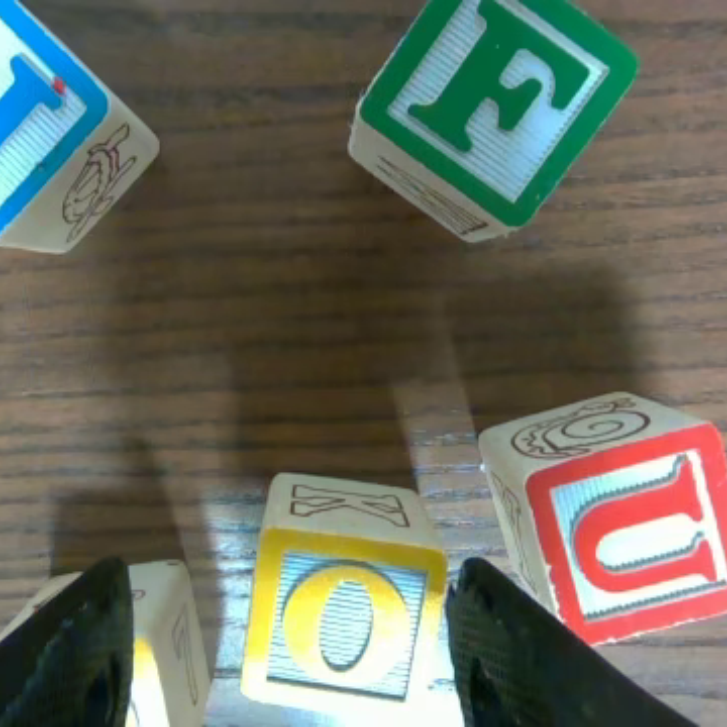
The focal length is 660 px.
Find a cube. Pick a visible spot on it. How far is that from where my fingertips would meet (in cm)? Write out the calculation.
Where the fingertips would meet: pixel (278, 596), depth ≈ 9.5 cm
Cube: pixel (503, 81), depth ≈ 9.2 cm
Forward = object depth - fingertip depth = 9.2 - 9.5 = -0.3 cm
Right of the fingertips ≈ 3.2 cm
Down from the fingertips ≈ -7.3 cm
Total distance = √(forward² + right² + down²) = √((-0.3)² + 3.2² + (-7.3)²) = 8.0 cm
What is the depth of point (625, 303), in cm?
12.4
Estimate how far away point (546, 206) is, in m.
0.12
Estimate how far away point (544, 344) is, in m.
0.13
